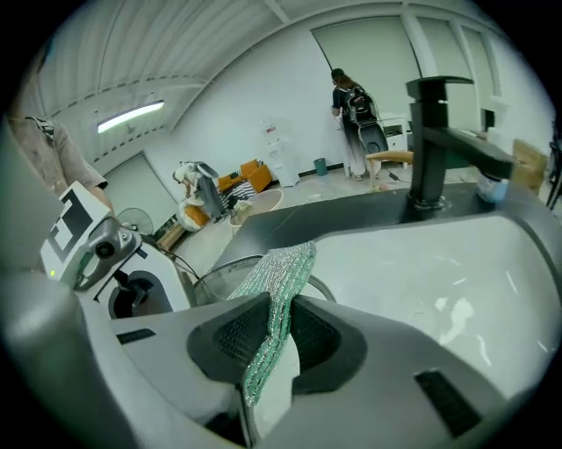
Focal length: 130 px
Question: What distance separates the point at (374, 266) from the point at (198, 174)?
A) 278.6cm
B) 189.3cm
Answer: A

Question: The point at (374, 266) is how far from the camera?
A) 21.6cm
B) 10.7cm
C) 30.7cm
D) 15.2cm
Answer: D

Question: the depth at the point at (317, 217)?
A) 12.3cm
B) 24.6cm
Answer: B

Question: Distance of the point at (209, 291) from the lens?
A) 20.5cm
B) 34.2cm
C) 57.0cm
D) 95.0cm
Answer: A

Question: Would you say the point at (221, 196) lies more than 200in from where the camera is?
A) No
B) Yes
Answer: A

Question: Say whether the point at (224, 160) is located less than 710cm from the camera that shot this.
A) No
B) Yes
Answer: B

